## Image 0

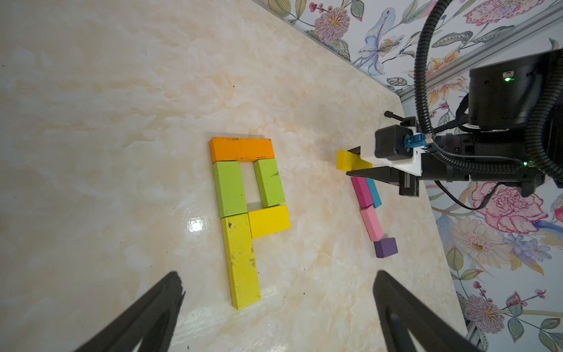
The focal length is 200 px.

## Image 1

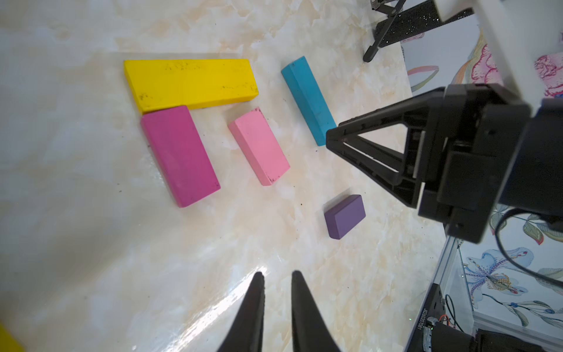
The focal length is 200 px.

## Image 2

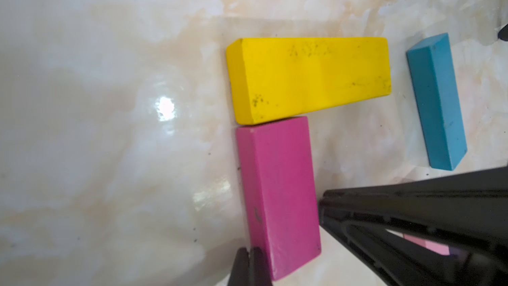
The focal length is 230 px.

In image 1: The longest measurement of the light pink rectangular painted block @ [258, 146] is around 6 cm.
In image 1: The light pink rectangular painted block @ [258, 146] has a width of 3 cm.
